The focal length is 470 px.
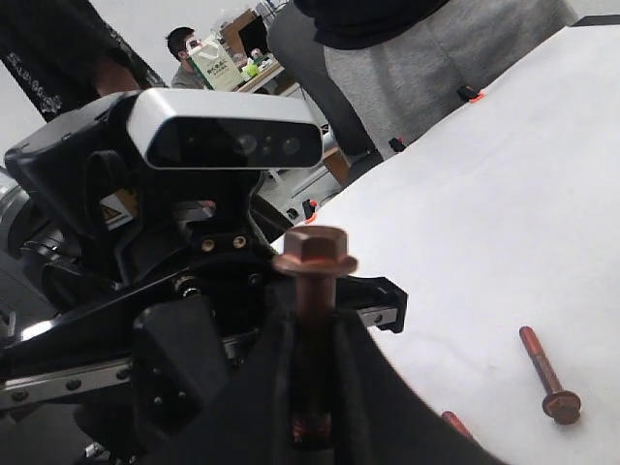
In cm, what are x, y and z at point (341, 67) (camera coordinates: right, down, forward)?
(4.5, -24.3, 80.7)

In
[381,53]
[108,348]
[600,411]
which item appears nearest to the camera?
[108,348]

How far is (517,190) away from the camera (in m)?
0.451

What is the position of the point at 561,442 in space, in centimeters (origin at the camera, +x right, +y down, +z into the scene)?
(13.3, 12.5, 25.9)

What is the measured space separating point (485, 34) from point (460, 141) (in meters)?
0.226

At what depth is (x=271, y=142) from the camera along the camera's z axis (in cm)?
17.0

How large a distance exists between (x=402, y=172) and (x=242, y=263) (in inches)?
19.03

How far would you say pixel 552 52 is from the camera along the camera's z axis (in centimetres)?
63.4

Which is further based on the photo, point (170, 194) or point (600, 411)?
point (600, 411)

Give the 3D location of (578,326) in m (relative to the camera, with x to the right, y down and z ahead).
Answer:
(0.168, 0.074, 0.305)

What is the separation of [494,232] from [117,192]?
0.336 metres

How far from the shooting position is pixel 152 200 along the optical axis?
181mm

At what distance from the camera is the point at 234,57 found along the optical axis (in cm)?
307.3

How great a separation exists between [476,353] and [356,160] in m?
1.290

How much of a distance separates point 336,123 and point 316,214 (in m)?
0.863

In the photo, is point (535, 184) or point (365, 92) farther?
point (365, 92)

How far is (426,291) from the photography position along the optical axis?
16.48 inches

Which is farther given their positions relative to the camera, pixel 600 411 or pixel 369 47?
pixel 369 47

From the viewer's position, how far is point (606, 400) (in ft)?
0.855

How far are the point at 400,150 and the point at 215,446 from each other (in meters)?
0.664

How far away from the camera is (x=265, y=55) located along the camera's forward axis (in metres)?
2.920

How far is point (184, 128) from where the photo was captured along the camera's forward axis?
157 millimetres

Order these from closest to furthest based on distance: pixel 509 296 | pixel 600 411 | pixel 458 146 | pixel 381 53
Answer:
pixel 600 411
pixel 509 296
pixel 458 146
pixel 381 53
